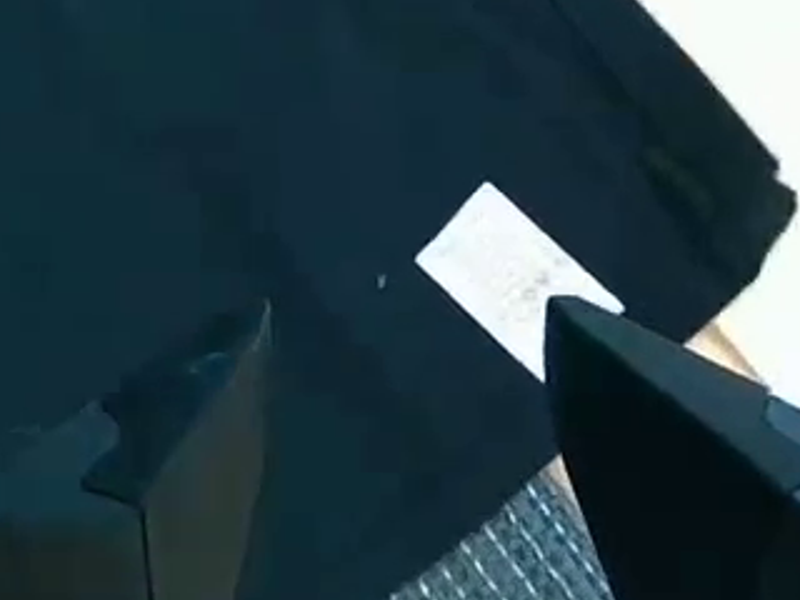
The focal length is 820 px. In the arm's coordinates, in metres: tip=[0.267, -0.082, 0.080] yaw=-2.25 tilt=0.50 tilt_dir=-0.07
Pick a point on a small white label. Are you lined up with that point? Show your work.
Small white label: at (508, 268)
Where the gripper would land: (511, 299)
Error right in the picture ≈ -0.001 m
Error up in the picture ≈ 0.007 m
Picture right, in the arm's axes = (cos(yaw), sin(yaw)) = (cos(-2.25), sin(-2.25)) = (-0.628, -0.778)
Picture up, in the arm's axes = (-sin(yaw), cos(yaw)) = (0.778, -0.628)
Move = error right × picture right + error up × picture up = -0.001 × (-0.628, -0.778) + 0.007 × (0.778, -0.628) = (0.006, -0.004) m
Goal = tip + move = (0.267, -0.082) + (0.006, -0.004) = (0.273, -0.086) m
Distance to move = √(0.006² + (-0.004)²) = 0.007 m
Lined up (within 0.02 m)? 0.007 < 0.02, so yes
